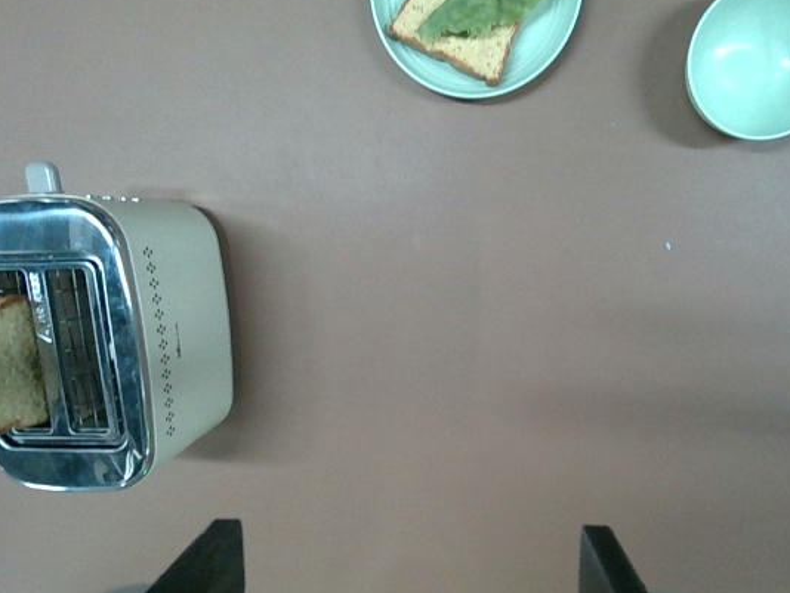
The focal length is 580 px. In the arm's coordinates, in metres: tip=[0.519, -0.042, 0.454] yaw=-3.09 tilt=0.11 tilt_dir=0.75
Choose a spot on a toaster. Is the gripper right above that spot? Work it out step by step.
Toaster: pixel (120, 274)
Where the gripper would land: (474, 329)
Offset right in the picture: about -0.273 m
Offset up in the picture: about 0.071 m
Picture right, in the arm's axes = (cos(yaw), sin(yaw)) = (cos(-3.09), sin(-3.09)) = (-0.999, -0.052)
Picture up, in the arm's axes = (-sin(yaw), cos(yaw)) = (0.052, -0.999)
Move = offset right * picture right + offset up * picture up = -0.273 * (-0.999, -0.052) + 0.071 * (0.052, -0.999) = (0.276, -0.057) m
New position = tip + move = (0.519, -0.042) + (0.276, -0.057) = (0.795, -0.099) m
Length of the move = sqrt(0.276^2 + (-0.057)^2) = 0.282 m
Lined up (within 0.02 m)? 0.282 >= 0.02, so no
